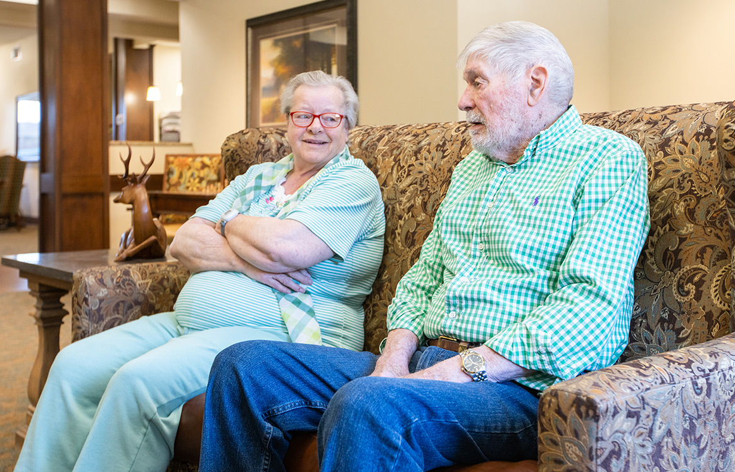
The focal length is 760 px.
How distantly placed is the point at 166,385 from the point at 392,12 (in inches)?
142

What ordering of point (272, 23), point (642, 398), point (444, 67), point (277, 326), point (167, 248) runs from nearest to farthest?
point (642, 398), point (277, 326), point (167, 248), point (444, 67), point (272, 23)

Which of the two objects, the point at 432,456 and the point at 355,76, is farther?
the point at 355,76

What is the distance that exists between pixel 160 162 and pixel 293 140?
237 inches

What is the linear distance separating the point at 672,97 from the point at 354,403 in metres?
3.86

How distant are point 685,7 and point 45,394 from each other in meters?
3.94

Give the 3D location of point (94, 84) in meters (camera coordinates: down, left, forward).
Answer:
(-1.17, 2.11, 5.96)

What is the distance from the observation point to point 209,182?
6.24m

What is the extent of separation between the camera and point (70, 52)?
5856 millimetres

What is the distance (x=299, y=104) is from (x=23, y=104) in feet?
38.6

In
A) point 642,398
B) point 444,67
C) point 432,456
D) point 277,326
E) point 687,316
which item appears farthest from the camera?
point 444,67

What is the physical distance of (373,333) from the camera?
2.05 meters

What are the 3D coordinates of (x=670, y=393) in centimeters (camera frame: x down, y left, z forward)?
(22, -42, 103)

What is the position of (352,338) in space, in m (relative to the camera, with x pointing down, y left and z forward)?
(0.27, 0.04, 1.97)

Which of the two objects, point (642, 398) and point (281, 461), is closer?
point (642, 398)

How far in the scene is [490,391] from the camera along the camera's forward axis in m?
1.29

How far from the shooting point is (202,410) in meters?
1.64

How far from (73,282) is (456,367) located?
1412 mm

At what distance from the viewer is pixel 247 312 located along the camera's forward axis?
6.20 ft

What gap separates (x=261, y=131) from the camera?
2.53 m

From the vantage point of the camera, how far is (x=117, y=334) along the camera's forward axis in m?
1.92

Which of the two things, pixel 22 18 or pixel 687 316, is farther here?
pixel 22 18

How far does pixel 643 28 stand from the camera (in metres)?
4.53
